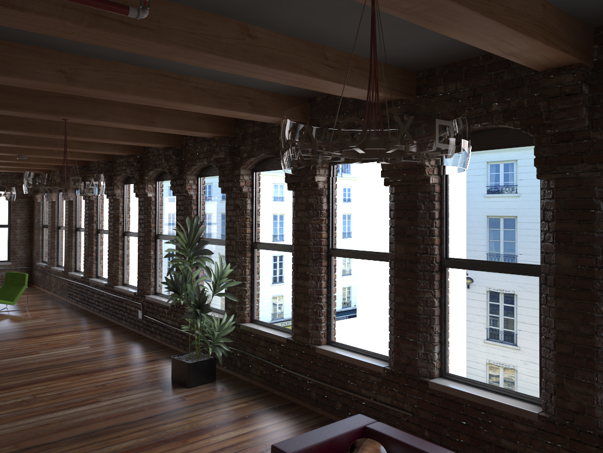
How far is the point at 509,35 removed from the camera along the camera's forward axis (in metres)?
2.90

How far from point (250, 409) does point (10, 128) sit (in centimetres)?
447

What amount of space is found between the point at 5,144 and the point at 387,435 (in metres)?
6.94

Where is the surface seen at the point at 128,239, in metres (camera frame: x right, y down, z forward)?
(-3.36, 0.72, 10.10)

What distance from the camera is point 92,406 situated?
5711 millimetres

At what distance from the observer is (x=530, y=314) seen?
4.02 m

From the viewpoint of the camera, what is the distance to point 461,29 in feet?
9.21

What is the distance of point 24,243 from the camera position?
1491 centimetres

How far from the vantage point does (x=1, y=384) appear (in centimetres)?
643

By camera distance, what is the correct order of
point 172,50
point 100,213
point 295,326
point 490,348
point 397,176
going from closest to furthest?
point 397,176 → point 172,50 → point 490,348 → point 295,326 → point 100,213

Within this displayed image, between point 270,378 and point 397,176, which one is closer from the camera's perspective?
point 397,176

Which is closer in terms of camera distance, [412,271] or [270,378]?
[412,271]

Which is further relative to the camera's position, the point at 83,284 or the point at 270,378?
the point at 83,284

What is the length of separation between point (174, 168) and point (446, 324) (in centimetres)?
488

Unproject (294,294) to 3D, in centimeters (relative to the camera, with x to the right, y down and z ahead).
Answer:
(-8, 105, 594)

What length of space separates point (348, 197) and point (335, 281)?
920mm

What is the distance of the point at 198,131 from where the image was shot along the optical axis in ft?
21.4

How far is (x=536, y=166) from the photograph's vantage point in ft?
12.4

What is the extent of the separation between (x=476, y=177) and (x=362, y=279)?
1.62 m

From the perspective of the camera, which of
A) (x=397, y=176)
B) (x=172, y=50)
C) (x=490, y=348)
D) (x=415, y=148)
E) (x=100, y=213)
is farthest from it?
(x=100, y=213)

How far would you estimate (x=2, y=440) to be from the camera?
15.9 ft

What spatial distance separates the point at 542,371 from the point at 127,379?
4952 mm

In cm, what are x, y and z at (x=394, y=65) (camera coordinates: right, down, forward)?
(79, -116, 444)
